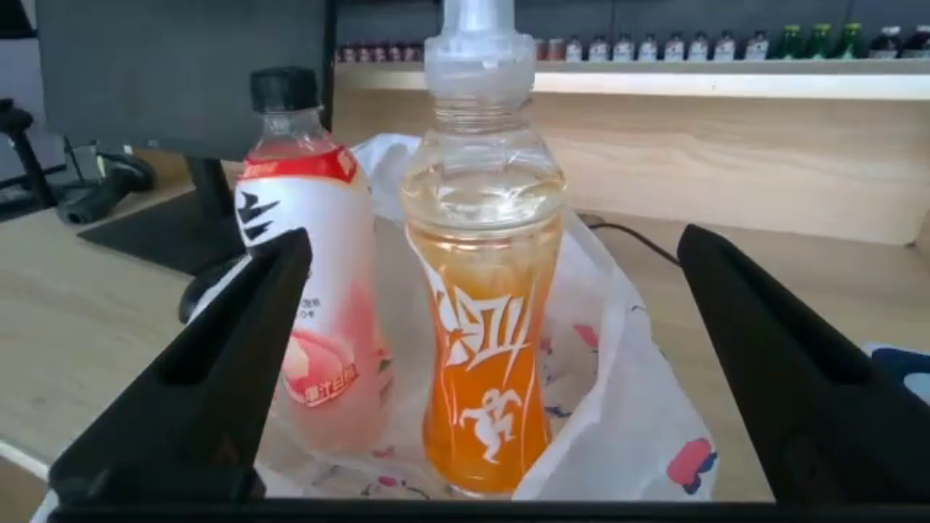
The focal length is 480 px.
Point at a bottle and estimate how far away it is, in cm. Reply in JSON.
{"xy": [301, 186], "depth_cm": 20.4}
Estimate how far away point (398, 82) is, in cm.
50.0
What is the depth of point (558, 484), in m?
0.197
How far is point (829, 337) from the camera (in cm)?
8.4
